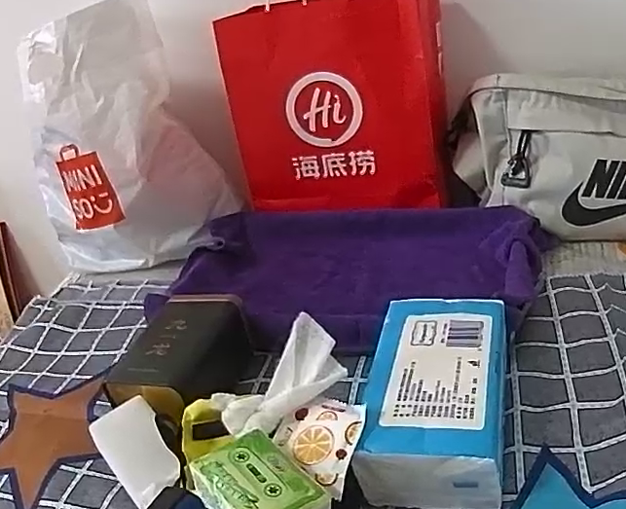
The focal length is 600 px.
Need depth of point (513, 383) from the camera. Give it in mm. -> 434 mm
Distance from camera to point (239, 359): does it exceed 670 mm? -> No
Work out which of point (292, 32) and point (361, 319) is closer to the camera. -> Point (361, 319)
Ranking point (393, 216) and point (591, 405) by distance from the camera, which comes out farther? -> Point (393, 216)
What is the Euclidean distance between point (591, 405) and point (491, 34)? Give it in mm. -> 474 mm
